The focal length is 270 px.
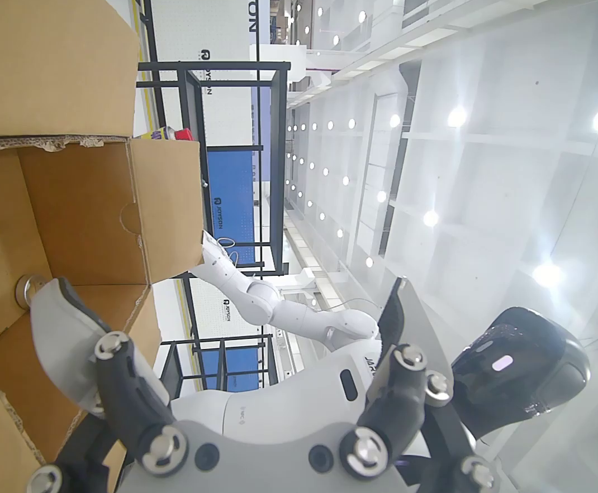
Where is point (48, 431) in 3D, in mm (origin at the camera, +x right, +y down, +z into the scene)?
(-207, 153, 175)

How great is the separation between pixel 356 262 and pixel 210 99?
14.606 ft

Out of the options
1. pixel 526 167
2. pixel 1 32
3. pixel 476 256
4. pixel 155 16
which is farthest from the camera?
pixel 476 256

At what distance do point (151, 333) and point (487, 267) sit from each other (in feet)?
14.94

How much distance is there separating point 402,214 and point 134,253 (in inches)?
208.44

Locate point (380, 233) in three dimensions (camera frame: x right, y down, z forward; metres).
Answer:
(1.603, -0.245, 5.532)

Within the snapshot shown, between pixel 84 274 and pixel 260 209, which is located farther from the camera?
pixel 260 209

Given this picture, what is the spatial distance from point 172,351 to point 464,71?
5.20 meters

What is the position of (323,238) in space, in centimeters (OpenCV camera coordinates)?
(62.9, -19.3, 708.0)

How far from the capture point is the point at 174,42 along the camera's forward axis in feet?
8.15

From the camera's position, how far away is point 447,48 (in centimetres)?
434.1

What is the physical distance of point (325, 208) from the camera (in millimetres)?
7060

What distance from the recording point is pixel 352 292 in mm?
6092

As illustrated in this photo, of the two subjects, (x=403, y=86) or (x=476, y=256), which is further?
(x=403, y=86)

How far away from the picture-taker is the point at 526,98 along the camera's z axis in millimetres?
3533

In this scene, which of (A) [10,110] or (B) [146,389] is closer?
(B) [146,389]

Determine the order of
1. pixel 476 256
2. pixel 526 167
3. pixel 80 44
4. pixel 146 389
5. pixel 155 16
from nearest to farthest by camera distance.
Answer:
1. pixel 146 389
2. pixel 80 44
3. pixel 155 16
4. pixel 526 167
5. pixel 476 256

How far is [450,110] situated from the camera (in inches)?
171.81

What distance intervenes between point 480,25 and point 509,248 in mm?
3074

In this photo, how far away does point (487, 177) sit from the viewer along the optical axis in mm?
3940

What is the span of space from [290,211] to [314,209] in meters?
0.73

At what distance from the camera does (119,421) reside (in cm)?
6.1

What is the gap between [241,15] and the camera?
8.427 feet
